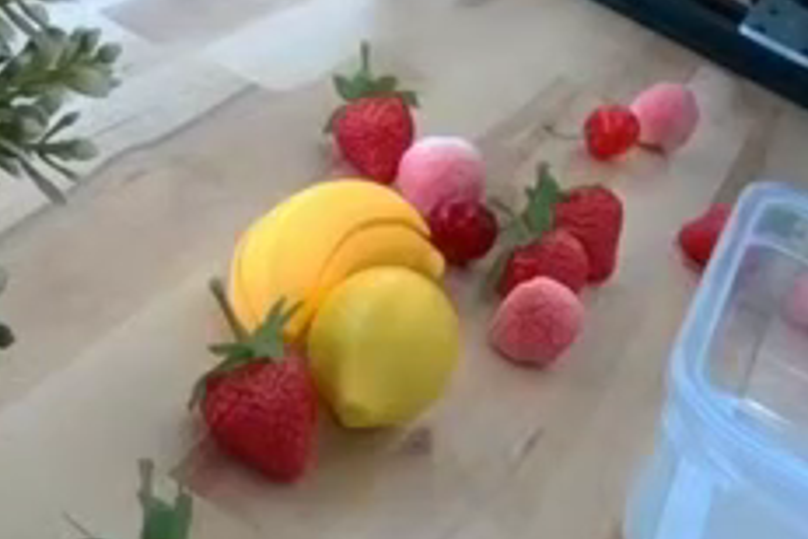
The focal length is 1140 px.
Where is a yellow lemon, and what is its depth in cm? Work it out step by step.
Location: (376, 376)
Opposite edges: (383, 267), (383, 425)
Apparent span = 425 - 267 = 158 px
Actual span ≈ 4.5 cm
Distance = focal length · actual span / apparent span = 1140 · 4.5 / 158 = 32.5 cm
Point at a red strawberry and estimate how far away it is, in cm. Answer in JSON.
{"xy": [606, 131], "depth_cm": 52.9}
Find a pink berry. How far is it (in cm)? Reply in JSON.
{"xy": [536, 313], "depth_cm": 34.7}
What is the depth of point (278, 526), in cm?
26.5
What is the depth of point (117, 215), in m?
0.329
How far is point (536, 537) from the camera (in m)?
0.283
